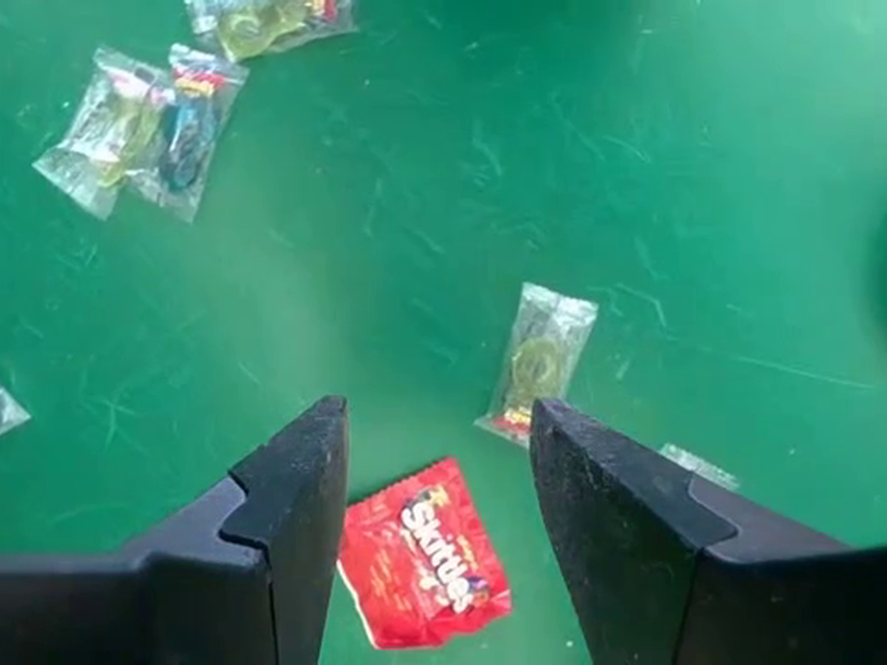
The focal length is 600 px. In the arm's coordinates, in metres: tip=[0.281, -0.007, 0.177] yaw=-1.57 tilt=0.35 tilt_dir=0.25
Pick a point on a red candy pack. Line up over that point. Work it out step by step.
Red candy pack: pixel (420, 562)
Where the gripper would land: (454, 360)
Error right in the image ~ -0.016 m
Error up in the image ~ -0.096 m
Image right, in the arm's axes = (cos(yaw), sin(yaw)) = (cos(-1.57), sin(-1.57)) = (0.001, -1.000)
Image up, in the arm's axes = (-sin(yaw), cos(yaw)) = (1.000, 0.001)
Move = error right * image right + error up * image up = -0.016 * (0.001, -1.000) + (-0.096) * (1.000, 0.001) = (-0.096, 0.016) m
Target = tip + move = (0.281, -0.007) + (-0.096, 0.016) = (0.185, 0.009) m
Distance to move = sqrt((-0.096)**2 + 0.016**2) = 0.097 m
Lined up before moving (within 0.02 m)? 0.097 >= 0.02, so no
